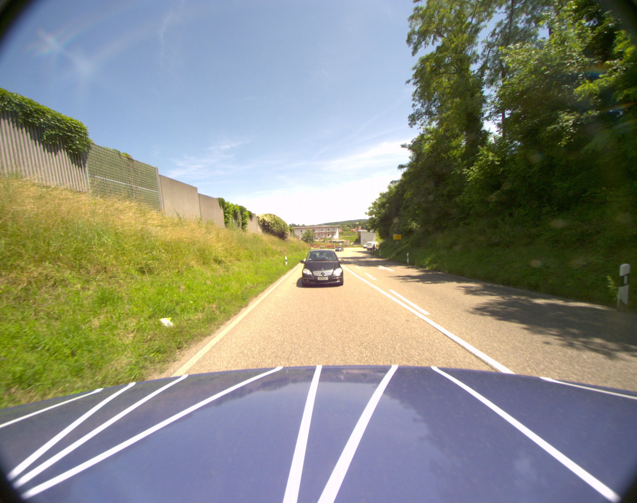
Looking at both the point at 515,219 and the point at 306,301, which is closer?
the point at 306,301

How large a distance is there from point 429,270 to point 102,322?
15.4 meters

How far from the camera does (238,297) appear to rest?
785cm

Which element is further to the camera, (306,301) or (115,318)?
(306,301)

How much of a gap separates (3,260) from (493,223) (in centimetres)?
1848

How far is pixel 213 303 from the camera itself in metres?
6.33

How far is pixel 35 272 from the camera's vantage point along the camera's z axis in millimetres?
3805

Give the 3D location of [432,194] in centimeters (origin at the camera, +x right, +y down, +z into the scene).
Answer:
(1047, -547, 2068)

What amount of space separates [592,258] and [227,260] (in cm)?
1441

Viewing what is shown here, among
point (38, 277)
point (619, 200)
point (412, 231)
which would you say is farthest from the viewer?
point (412, 231)

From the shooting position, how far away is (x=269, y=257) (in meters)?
23.1

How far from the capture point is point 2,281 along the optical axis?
11.5ft

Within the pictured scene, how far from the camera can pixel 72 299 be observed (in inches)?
159

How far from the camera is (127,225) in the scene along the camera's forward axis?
7.15 metres

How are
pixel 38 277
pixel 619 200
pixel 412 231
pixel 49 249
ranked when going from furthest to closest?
pixel 412 231
pixel 619 200
pixel 49 249
pixel 38 277

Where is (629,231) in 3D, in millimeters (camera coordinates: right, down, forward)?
(8742, -625, 6325)

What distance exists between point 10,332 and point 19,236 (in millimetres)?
2286

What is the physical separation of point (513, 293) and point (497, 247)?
219 inches

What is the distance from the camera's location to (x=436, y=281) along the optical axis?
10265 millimetres

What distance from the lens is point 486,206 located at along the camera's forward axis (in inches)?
501

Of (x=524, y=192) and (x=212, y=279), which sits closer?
(x=212, y=279)

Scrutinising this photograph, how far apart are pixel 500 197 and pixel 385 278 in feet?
24.2

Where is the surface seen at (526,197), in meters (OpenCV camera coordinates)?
(10.01, -2.71, 10.81)
